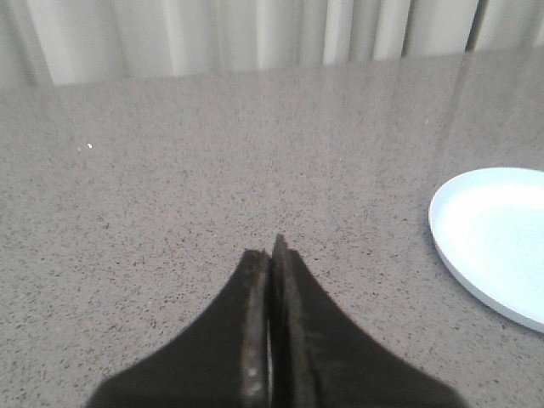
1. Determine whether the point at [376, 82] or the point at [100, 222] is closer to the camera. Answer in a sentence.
The point at [100, 222] is closer.
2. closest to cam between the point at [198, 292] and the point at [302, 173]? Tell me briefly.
The point at [198, 292], by the look of it.
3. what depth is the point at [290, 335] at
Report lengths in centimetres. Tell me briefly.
Close to 8cm.
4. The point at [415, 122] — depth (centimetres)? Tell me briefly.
Looks like 52cm.
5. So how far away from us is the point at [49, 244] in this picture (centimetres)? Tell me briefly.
About 36cm from the camera.
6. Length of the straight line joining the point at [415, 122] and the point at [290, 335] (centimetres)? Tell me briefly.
Somewhere around 49cm.
